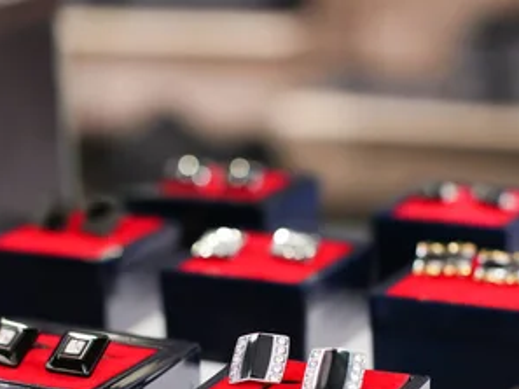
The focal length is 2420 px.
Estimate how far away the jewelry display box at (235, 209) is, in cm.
105.9
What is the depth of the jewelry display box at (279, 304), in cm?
93.5
